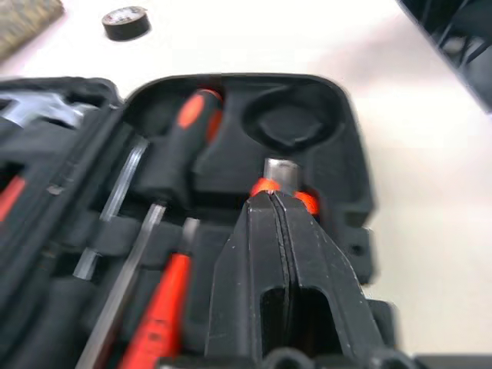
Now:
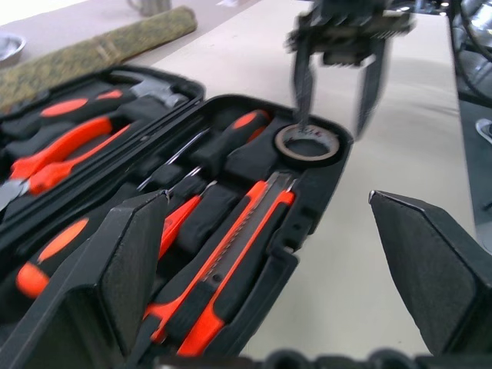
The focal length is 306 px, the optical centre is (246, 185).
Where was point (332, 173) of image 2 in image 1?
[346, 143]
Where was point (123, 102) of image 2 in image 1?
[0, 143]
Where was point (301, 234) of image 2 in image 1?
[369, 260]
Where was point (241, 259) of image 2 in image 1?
hidden
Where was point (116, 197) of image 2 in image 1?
[50, 315]
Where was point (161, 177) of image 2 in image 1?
[111, 246]
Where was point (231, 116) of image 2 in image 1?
[167, 110]
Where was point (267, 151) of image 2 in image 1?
[243, 143]
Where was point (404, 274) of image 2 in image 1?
on the gripper
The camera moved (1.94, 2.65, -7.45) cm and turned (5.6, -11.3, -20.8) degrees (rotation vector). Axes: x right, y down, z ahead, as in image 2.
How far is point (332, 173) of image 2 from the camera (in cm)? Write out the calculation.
Same point in image 1: (346, 143)
Lens distortion: small
With the camera's turn undone = (346, 143) rotated by (-5.6, 11.3, 20.8) degrees = (421, 223)
Shift in x = 421 - 332 = 89 px
Pixels from centre = 421 - 246 = 175 px
Depth = (focal length * move right - pixels from centre * move ahead) / shift = (306 * 1.94 - 175 * (-7.45)) / 89 = (593.64 - (-1303.75)) / 89 = 1897.39 / 89 = 21.3 cm
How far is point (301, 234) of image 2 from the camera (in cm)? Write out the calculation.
Same point in image 1: (369, 260)
Lens distortion: small
With the camera's turn undone = (369, 260) rotated by (-5.6, 11.3, 20.8) degrees = (404, 358)
Shift in y = 358 - 234 = 124 px
Pixels from centre = 358 - 185 = 173 px
Depth = (focal length * move down - pixels from centre * move ahead) / shift = (306 * 2.65 - 173 * (-7.45)) / 124 = (810.9 - (-1288.85)) / 124 = 2099.75 / 124 = 16.9 cm
